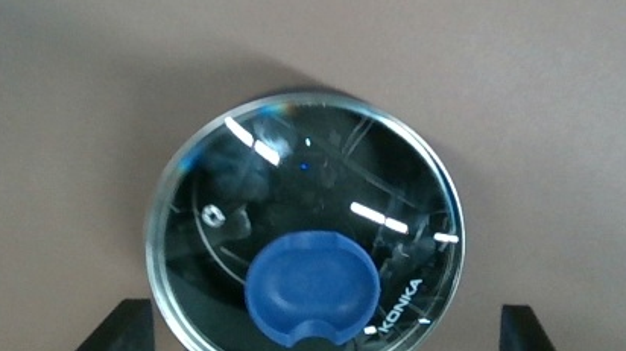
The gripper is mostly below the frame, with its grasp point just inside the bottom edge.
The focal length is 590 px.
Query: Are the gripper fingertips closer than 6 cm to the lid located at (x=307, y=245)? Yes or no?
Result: no
